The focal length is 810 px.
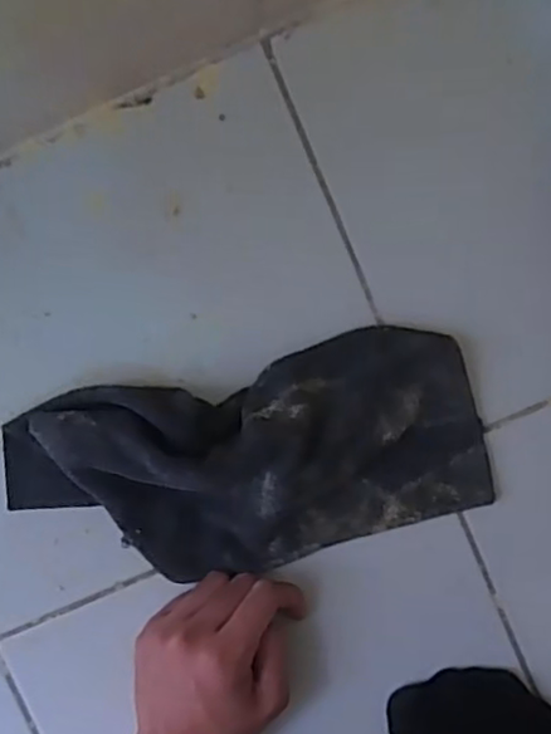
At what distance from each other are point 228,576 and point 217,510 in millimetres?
40

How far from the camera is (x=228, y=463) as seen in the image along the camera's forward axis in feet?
1.436

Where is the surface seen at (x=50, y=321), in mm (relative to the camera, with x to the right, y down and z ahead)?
(-136, -27, 491)

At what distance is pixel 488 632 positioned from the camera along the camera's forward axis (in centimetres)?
49.2

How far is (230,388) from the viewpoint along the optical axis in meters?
0.490

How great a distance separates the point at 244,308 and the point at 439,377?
12.4cm

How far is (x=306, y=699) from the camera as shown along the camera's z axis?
0.486m

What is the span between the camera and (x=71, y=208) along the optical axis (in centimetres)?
49.0

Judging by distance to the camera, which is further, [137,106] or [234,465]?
[137,106]

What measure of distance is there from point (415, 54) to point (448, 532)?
28.6 cm

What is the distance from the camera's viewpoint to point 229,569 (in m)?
0.484

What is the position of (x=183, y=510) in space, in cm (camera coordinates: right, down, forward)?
(-5.5, 8.6, 47.8)

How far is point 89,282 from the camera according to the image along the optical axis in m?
0.491

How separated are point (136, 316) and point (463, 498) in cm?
22.6

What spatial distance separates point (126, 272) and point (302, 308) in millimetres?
108

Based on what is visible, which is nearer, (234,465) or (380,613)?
(234,465)

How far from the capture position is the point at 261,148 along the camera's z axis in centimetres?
49.1

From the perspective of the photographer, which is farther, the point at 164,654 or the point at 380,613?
the point at 380,613

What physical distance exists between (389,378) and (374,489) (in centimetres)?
6.8

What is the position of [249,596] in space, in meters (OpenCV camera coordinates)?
(-0.015, 0.131, 0.452)

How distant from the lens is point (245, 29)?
486mm
